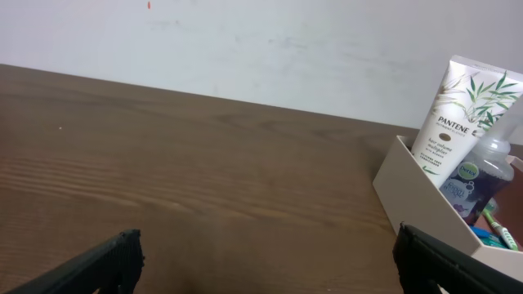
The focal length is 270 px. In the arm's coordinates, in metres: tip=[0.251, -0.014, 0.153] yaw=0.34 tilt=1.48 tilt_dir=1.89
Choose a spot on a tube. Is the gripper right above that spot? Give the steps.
Tube: pixel (458, 110)
Where the gripper would land: below the image
Gap right in the image: about 0.224 m
Gap up in the image: about 0.211 m
Image right, in the arm's axes = (cos(yaw), sin(yaw)) = (cos(0.34), sin(0.34)) = (0.943, 0.333)
Image up, in the arm's axes = (-sin(yaw), cos(yaw)) = (-0.333, 0.943)
Move = gap right * image right + gap up * image up = 0.224 * (0.943, 0.333) + 0.211 * (-0.333, 0.943) = (0.141, 0.274) m
Goal = tip + move = (0.251, -0.014) + (0.141, 0.274) = (0.392, 0.260) m
Length of the move = sqrt(0.141^2 + 0.274^2) = 0.308 m
Lined up (within 0.02 m)? 0.308 >= 0.02, so no
